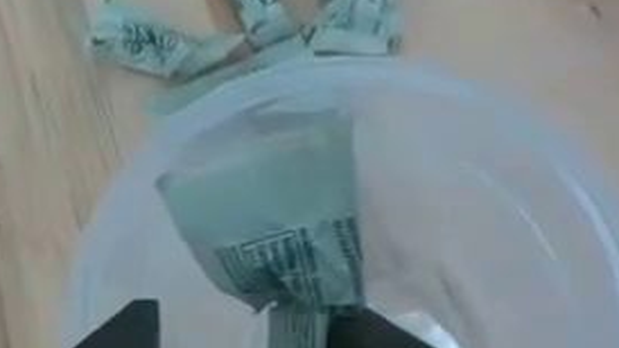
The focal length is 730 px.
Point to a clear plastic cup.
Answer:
(577, 242)

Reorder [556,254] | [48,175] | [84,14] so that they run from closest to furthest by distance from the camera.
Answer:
[556,254]
[48,175]
[84,14]

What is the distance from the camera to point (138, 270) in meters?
0.149

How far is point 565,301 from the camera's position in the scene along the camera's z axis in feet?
0.485

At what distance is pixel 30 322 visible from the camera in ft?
0.741

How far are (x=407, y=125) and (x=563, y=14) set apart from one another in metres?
0.112

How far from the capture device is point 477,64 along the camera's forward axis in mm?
245

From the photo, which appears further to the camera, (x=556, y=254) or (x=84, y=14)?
(x=84, y=14)

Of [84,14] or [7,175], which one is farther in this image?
[84,14]

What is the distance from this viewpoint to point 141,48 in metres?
0.254

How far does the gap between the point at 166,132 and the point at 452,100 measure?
5.8 centimetres

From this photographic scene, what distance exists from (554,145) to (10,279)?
174mm

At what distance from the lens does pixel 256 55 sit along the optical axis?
247 mm

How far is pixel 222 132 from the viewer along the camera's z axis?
155 millimetres

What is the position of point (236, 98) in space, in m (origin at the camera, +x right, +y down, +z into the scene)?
(-0.016, -0.016, 0.155)

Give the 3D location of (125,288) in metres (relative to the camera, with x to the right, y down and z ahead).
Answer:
(-0.038, 0.024, 0.147)

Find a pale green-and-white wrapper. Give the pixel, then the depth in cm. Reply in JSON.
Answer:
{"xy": [272, 254], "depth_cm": 11.1}

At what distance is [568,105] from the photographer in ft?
0.778
